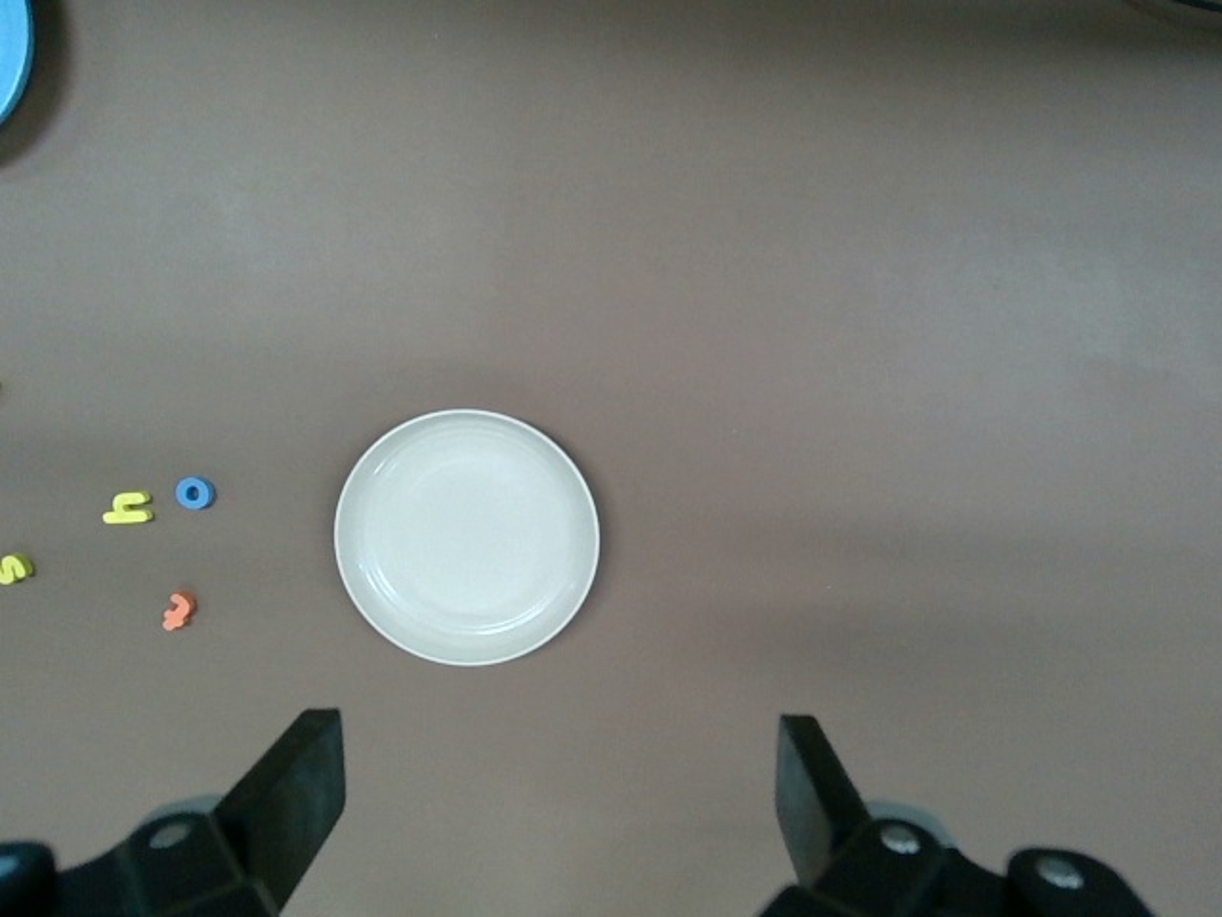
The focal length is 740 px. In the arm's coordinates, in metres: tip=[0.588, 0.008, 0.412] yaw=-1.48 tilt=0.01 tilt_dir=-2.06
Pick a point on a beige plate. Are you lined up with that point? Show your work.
Beige plate: at (468, 537)
Going straight down, the gripper lands at: (590, 473)
Offset right in the image ~ -0.095 m
Offset up in the image ~ -0.049 m
Image right, in the arm's axes = (cos(yaw), sin(yaw)) = (cos(-1.48), sin(-1.48)) = (0.091, -0.996)
Image up, in the arm's axes = (-sin(yaw), cos(yaw)) = (0.996, 0.091)
Move = offset right * image right + offset up * image up = -0.095 * (0.091, -0.996) + (-0.049) * (0.996, 0.091) = (-0.057, 0.090) m
Target = tip + move = (0.588, 0.008) + (-0.057, 0.090) = (0.531, 0.098) m
Distance to move = sqrt((-0.057)**2 + 0.090**2) = 0.107 m
Lined up (within 0.02 m)? 0.107 >= 0.02, so no
